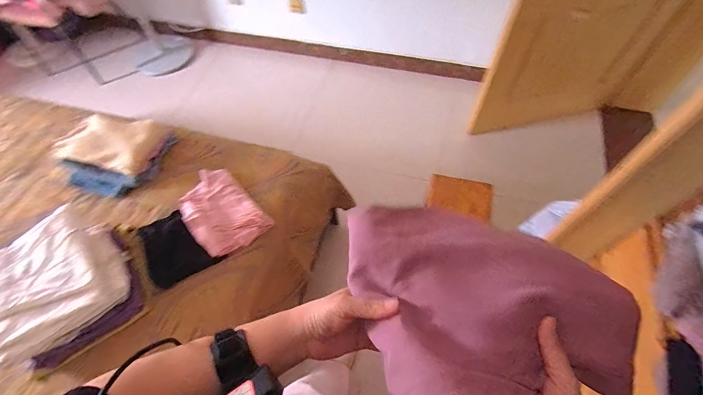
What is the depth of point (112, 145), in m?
1.06
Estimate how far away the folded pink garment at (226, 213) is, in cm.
102.7
